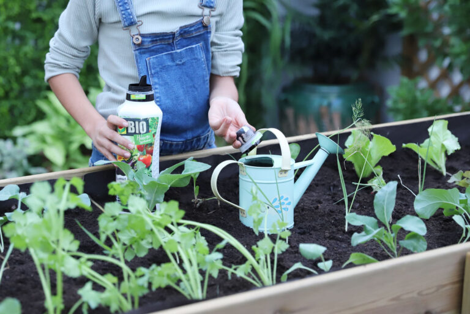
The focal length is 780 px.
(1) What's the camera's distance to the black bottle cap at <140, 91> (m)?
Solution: roughly 1.424 m
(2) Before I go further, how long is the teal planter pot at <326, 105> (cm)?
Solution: roughly 44.2 cm
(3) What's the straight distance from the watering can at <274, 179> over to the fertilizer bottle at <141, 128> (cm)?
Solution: roughly 26.3 cm
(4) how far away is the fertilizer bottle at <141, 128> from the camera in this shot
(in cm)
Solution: roughly 143.2 cm
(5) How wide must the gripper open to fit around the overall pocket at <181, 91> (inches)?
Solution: roughly 4.6 in
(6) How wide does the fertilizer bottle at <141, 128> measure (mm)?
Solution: roughly 77 mm
